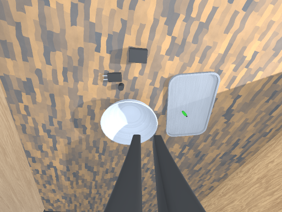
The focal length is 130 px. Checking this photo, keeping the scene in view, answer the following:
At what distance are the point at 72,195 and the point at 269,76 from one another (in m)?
1.220

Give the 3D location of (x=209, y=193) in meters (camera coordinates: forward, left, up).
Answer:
(0.910, -0.492, -0.632)

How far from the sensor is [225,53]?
39.0 cm

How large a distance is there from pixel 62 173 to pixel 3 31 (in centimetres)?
68.2

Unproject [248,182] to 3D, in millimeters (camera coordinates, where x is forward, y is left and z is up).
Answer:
(679, -581, -412)

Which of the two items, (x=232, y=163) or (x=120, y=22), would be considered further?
(x=232, y=163)

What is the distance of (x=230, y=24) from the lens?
34.9cm

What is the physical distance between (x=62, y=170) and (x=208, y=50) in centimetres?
87.9

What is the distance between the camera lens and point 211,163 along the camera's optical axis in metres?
0.709

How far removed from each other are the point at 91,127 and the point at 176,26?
0.471 m

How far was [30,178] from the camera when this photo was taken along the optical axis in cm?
195.3

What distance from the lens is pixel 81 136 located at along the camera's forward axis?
0.557 metres

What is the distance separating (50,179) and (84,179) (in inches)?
7.41

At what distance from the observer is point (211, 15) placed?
13.26 inches

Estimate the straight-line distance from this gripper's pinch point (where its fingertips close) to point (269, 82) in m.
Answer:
0.574

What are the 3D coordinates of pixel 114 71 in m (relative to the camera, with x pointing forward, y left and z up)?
(0.407, 0.087, 0.111)

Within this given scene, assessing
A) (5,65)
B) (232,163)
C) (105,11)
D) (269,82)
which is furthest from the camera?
(232,163)

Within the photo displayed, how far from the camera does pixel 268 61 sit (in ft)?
1.343

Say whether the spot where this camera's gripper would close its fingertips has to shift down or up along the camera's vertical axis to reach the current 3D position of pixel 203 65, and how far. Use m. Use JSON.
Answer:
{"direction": "up", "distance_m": 0.164}

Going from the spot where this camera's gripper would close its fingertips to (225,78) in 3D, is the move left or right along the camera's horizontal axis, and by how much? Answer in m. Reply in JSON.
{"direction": "right", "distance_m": 0.289}

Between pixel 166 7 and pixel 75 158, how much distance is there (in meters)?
0.727

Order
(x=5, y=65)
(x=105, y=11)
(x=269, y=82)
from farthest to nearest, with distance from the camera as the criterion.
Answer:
1. (x=269, y=82)
2. (x=5, y=65)
3. (x=105, y=11)

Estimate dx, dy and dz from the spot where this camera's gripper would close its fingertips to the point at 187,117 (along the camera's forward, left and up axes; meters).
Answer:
(0.397, -0.186, -0.014)

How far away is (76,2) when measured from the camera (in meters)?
0.311

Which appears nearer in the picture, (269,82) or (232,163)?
(269,82)

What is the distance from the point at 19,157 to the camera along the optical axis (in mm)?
1671
